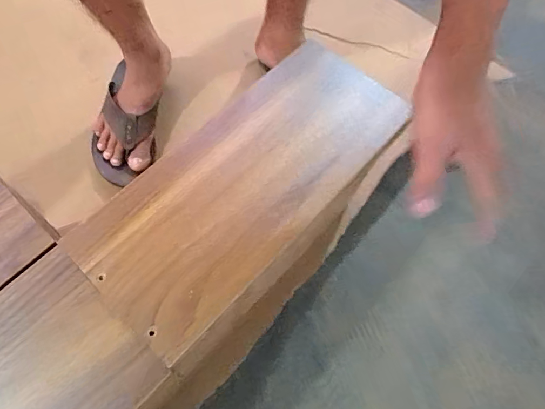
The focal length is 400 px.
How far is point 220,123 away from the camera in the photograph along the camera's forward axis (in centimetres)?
41.3

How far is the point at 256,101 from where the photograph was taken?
425 millimetres

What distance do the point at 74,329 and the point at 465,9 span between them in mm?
375

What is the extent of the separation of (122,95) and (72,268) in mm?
382

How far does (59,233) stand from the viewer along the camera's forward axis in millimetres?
338

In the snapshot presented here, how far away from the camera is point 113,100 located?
0.63 metres

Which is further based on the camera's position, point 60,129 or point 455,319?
point 60,129

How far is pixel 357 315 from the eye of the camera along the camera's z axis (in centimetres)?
74.7

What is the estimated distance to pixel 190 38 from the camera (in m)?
1.23

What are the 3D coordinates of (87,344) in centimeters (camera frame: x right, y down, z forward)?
(-14.6, 11.0, 30.6)

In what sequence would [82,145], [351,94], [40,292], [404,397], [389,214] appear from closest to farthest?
[40,292] < [351,94] < [404,397] < [389,214] < [82,145]

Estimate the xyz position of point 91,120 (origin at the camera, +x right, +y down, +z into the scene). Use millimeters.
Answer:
(-444, -207, 945)

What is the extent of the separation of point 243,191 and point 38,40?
0.86 meters

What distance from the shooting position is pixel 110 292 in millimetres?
323

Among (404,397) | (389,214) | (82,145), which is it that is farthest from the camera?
(82,145)

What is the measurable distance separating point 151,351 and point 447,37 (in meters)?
0.33

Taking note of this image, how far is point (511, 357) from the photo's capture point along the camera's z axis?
2.448ft

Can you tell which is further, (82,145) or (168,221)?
(82,145)

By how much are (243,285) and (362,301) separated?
0.47 meters

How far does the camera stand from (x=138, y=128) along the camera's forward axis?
0.62 metres

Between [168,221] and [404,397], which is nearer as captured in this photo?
[168,221]

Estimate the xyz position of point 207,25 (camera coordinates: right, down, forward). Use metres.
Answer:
(-0.203, -0.550, 1.217)

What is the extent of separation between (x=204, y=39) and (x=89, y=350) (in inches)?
44.15
